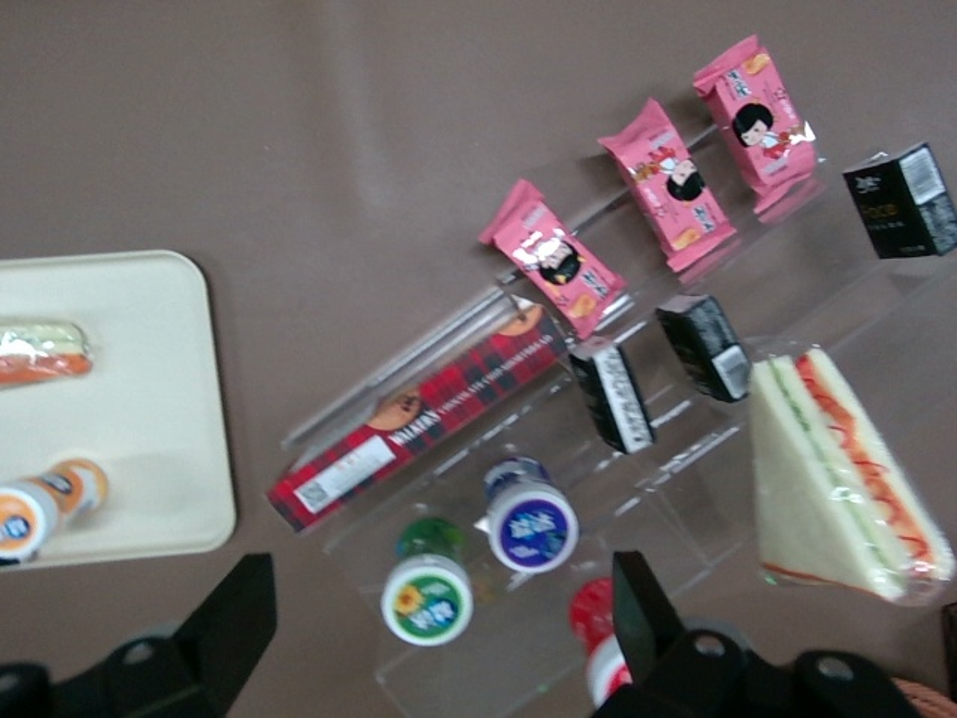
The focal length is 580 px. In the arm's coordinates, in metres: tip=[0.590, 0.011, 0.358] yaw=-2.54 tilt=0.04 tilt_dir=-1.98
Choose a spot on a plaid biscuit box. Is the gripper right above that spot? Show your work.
Plaid biscuit box: pixel (425, 416)
Spot straight below the gripper: (460, 398)
Error right in the image ≈ -0.025 m
Error up in the image ≈ -0.012 m
Image right, in the arm's axes = (cos(yaw), sin(yaw)) = (cos(-2.54), sin(-2.54)) = (-0.824, -0.566)
Image up, in the arm's axes = (-sin(yaw), cos(yaw)) = (0.566, -0.824)
Move = error right × image right + error up × image up = -0.025 × (-0.824, -0.566) + (-0.012) × (0.566, -0.824) = (0.014, 0.024) m
Goal = tip + move = (0.590, 0.011) + (0.014, 0.024) = (0.604, 0.035) m
Distance to move = √(0.014² + 0.024²) = 0.028 m
Lined up (within 0.02 m)? 0.028 ≥ 0.02, so no
